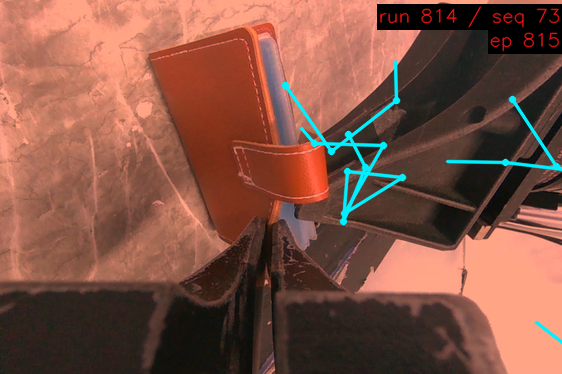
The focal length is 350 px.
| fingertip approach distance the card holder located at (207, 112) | 4 cm |
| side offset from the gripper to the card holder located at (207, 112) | left: 3 cm |
